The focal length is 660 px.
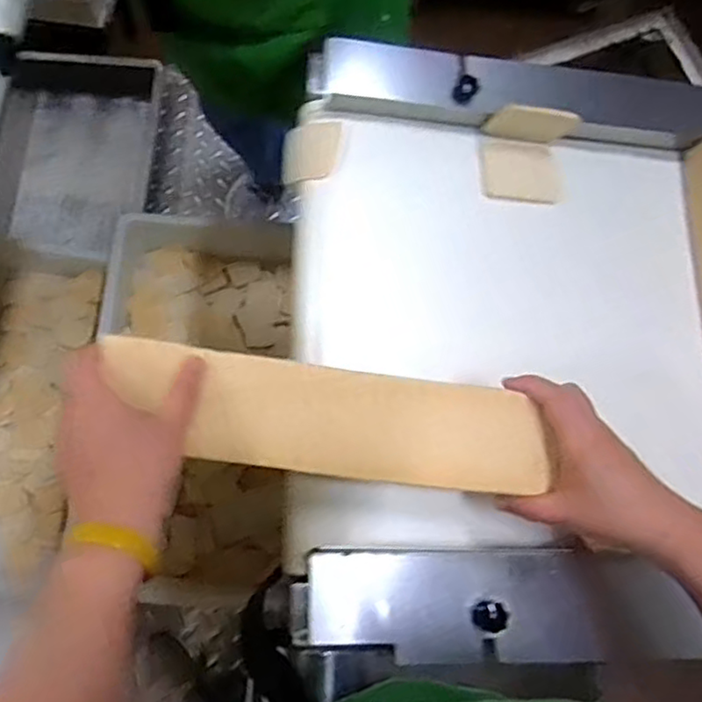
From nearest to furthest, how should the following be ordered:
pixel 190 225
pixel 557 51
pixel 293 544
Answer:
pixel 293 544 < pixel 190 225 < pixel 557 51

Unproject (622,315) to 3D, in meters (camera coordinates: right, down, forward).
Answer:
(0.260, -0.035, 0.651)

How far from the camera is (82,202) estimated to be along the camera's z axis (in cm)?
143.8

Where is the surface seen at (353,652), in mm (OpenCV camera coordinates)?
(0, 231, 521)

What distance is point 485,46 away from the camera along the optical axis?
1848 mm

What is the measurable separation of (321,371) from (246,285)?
0.782 metres

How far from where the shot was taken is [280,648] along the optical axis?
1.654 ft

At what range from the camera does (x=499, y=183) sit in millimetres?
642

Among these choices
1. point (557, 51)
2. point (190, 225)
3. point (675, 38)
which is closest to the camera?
point (190, 225)

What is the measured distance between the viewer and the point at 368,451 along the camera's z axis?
1.596 feet

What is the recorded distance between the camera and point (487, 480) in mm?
496

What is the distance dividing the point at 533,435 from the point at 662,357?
0.221 m

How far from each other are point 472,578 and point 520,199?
1.155 feet

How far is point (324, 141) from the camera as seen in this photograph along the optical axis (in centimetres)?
60.5

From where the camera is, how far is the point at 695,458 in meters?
0.634

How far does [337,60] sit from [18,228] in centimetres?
108.8

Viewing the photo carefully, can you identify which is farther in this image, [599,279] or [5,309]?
[5,309]

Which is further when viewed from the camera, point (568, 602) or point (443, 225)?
point (443, 225)

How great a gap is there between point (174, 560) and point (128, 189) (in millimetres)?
803

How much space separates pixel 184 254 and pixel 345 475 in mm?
861

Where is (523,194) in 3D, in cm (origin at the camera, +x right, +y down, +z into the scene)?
(16.7, -15.3, 64.7)

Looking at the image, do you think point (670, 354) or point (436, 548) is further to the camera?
point (670, 354)

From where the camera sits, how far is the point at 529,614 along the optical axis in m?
0.556
